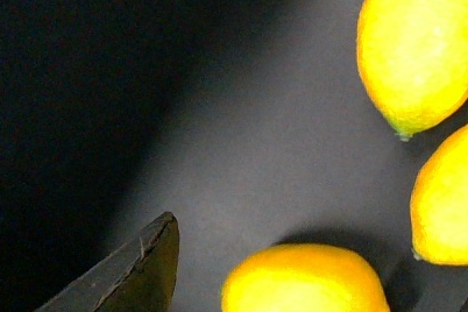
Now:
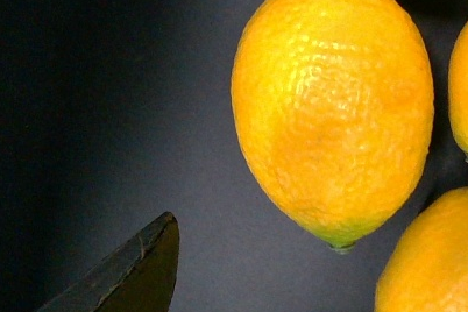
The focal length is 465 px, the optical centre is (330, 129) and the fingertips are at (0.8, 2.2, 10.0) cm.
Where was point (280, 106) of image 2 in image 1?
[396, 21]
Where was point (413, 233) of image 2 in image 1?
[453, 137]
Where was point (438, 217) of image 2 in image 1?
out of view
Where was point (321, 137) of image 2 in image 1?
[420, 43]
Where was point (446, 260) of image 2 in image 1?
out of view
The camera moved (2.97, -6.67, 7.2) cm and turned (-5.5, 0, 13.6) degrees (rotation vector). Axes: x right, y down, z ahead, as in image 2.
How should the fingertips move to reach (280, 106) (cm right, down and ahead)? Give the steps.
Same point in image 1: (396, 21)
Lens distortion: small
With the camera's turn undone = (396, 21) rotated by (5.5, 0, -13.6) degrees = (365, -40)
Disparity in y = -40 - 106 = -146 px
Pixels from centre = -40 - 129 = -169 px
Depth = (focal length · move down - pixels from centre · move ahead) / disparity = (465 · (-6.67) - (-169) · 7.2) / (-146) = (-3101.55 - (-1216.8)) / (-146) = -1884.75 / (-146) = 12.9 cm
Right of the camera = (x - centre x) · depth / focal length = (280 - 330) · 12.9 / 465 = -1.4 cm
Down from the camera = (y - centre y) · depth / focal length = (106 - 129) · 12.9 / 465 = -0.6 cm
From the fingertips = (right, down, depth) - fingertips = (-1.4, -0.6, 12.9) - (0.8, 2.2, 10.0) = (-2.2, -2.8, 2.9) cm
Would closing now pinch that exact spot? no
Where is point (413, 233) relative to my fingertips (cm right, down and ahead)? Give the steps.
Same point in image 1: (453, 137)
Lens distortion: small
With the camera's turn undone = (453, 137) rotated by (5.5, 0, -13.6) degrees = (447, 63)
Disparity in y = 63 - 233 = -170 px
Pixels from centre = 63 - 129 = -66 px
Depth = (focal length · move down - pixels from centre · move ahead) / disparity = (465 · (-6.67) - (-66) · 7.2) / (-170) = (-3101.55 - (-475.2)) / (-170) = -2626.35 / (-170) = 15.4 cm
Right of the camera = (x - centre x) · depth / focal length = (413 - 330) · 15.4 / 465 = 2.7 cm
Down from the camera = (y - centre y) · depth / focal length = (233 - 129) · 15.4 / 465 = 3.4 cm
From the fingertips = (right, down, depth) - fingertips = (2.7, 3.4, 15.4) - (0.8, 2.2, 10.0) = (1.9, 1.2, 5.4) cm
Would closing now pinch that exact spot? no
